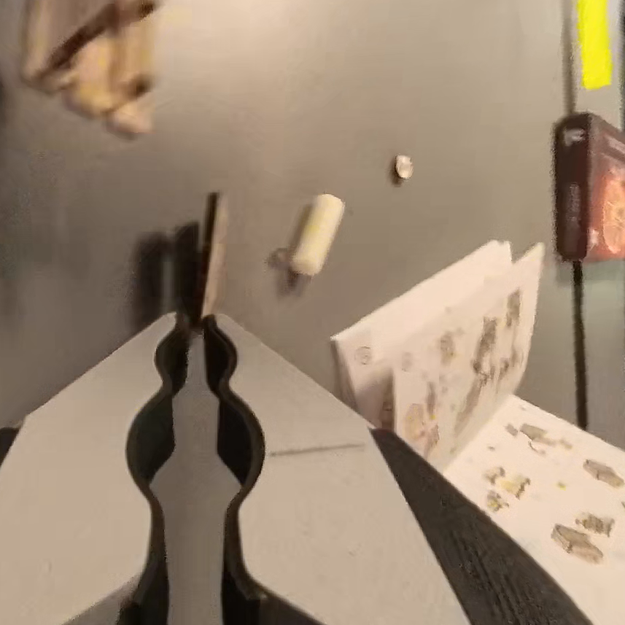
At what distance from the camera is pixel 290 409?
0.100 metres

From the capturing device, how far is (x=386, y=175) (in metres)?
0.254

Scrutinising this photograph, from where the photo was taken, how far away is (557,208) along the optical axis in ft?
1.443

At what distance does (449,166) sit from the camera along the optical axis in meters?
0.303

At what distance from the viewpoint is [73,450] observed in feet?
0.277

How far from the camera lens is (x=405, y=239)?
264 mm

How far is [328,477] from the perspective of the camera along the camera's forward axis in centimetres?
8.7
